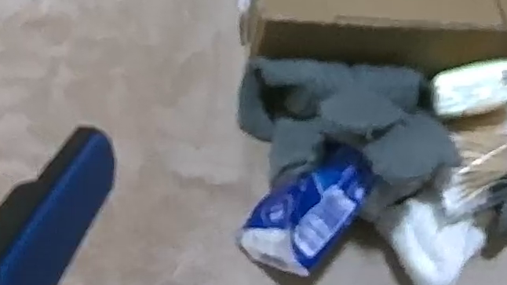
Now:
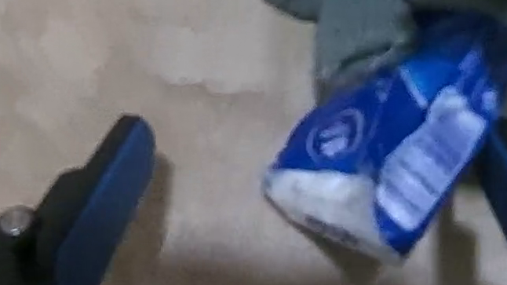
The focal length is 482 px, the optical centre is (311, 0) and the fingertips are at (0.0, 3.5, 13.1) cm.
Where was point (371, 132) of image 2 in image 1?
[294, 207]
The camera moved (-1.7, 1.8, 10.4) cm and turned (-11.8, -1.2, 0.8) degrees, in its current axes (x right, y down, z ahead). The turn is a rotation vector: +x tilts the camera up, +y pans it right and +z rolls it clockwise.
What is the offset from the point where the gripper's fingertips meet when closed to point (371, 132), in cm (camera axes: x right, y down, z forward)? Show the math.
Same point in image 1: (294, 207)
Lens distortion: large, but it mostly cancels out here
Without the rotation = (294, 207) rotated by (11.8, 1.2, -0.8) degrees = (307, 98)
Parallax in x = 307 - 371 = -64 px
Pixels from centre = 307 - 311 = -4 px
Depth = (focal length * move right - pixels from centre * move ahead) / parallax = (482 * (-1.7) - (-4) * 10.4) / (-64) = (-819.4 - (-41.6)) / (-64) = -777.8 / (-64) = 12.2 cm
Right of the camera = (x - centre x) * depth / focal length = (371 - 311) * 12.2 / 482 = 1.5 cm
Down from the camera = (y - centre y) * depth / focal length = (132 - 0) * 12.2 / 482 = 3.3 cm
From the fingertips = (right, down, depth) - fingertips = (1.5, 3.3, 12.2) - (0.0, 3.5, 13.1) = (1.5, -0.2, -0.9) cm
Between the fingers? yes
